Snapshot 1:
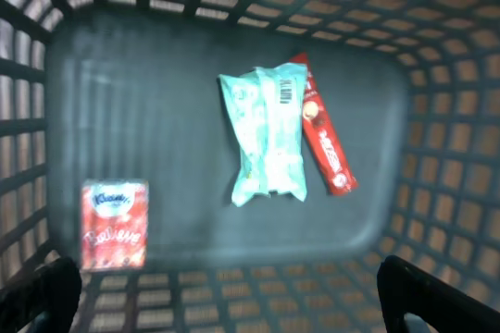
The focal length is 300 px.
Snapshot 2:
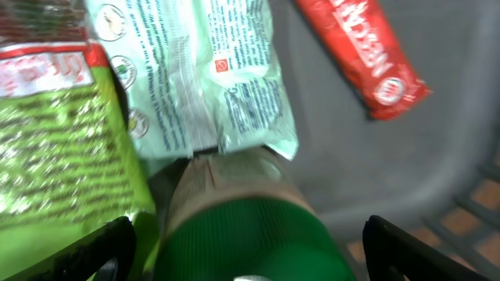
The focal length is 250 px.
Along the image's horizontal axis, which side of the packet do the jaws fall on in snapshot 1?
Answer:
right
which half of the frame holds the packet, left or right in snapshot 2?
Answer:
left
